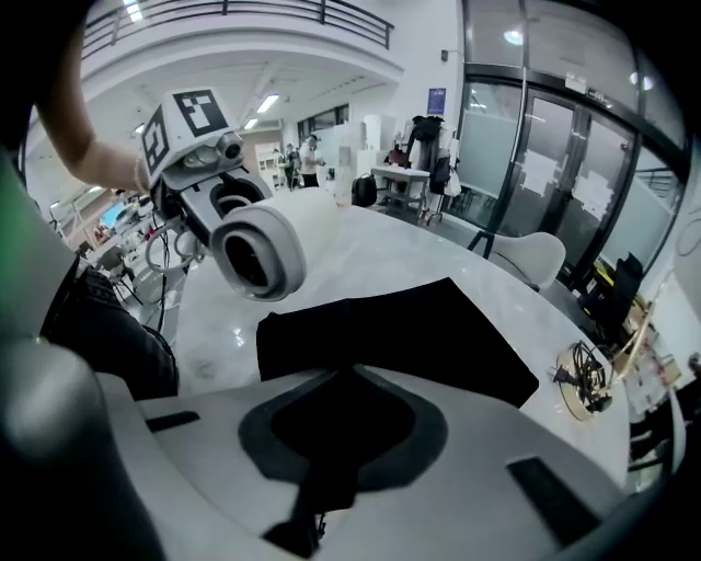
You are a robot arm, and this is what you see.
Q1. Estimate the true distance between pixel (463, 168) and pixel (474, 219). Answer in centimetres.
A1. 87 cm

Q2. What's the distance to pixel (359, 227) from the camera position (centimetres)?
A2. 49 cm

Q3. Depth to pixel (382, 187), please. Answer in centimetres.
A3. 234 cm

